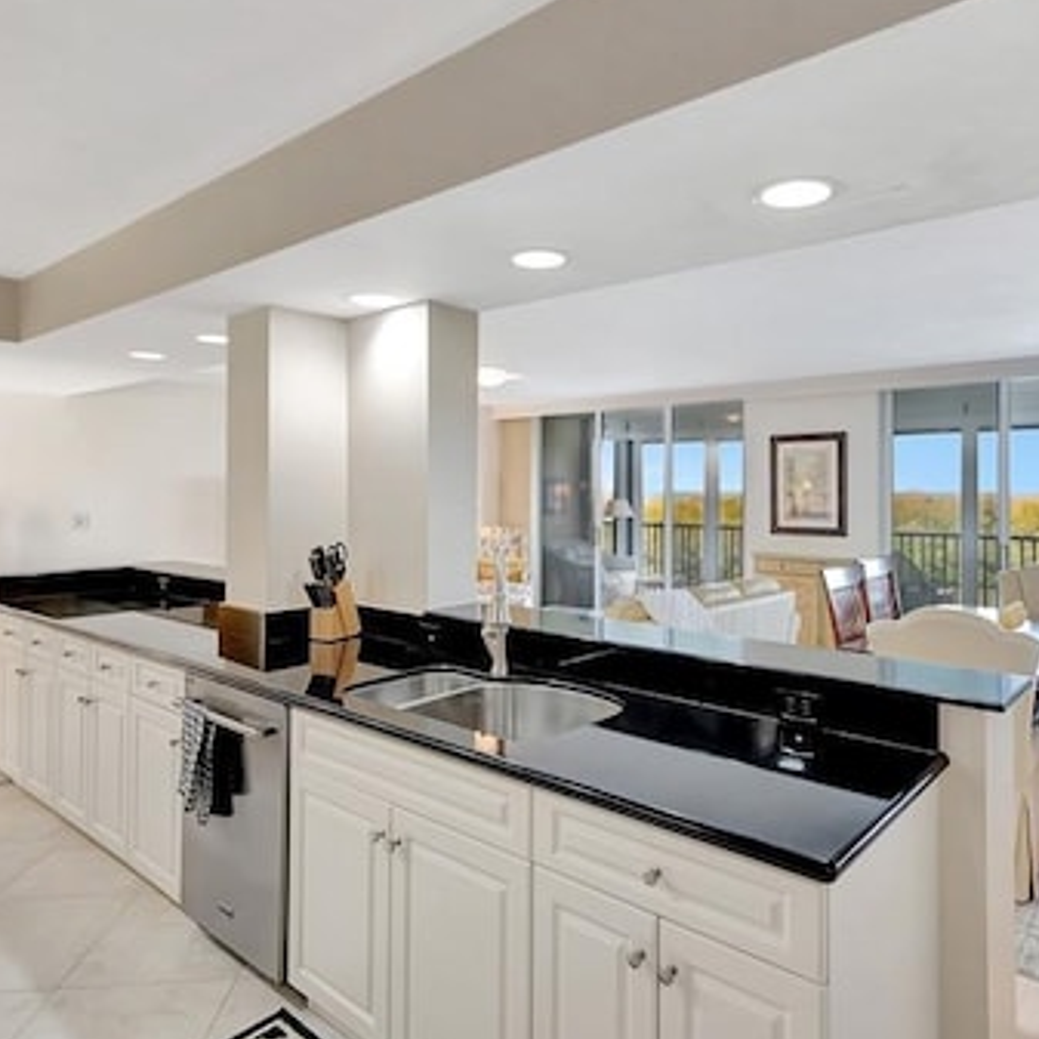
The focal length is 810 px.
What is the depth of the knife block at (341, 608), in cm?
284.8
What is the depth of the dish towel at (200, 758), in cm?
235.9
